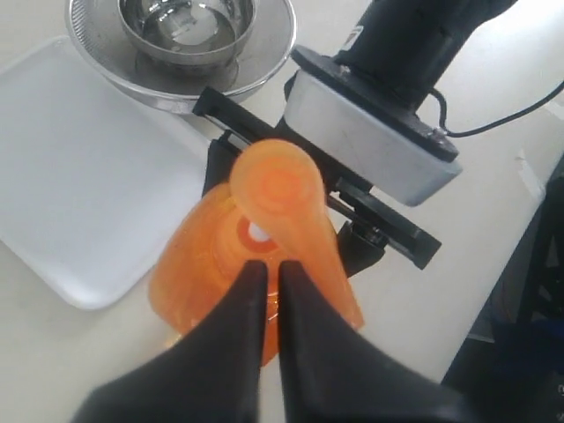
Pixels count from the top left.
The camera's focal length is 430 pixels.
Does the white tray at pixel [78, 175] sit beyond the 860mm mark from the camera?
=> no
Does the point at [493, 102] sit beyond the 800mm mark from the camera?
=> no
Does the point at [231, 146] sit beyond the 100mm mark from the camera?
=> yes
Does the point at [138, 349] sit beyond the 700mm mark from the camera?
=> no
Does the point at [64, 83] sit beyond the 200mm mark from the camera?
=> yes
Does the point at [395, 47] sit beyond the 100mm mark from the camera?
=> yes
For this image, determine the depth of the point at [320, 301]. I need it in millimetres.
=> 98mm
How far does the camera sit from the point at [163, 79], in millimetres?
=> 443mm
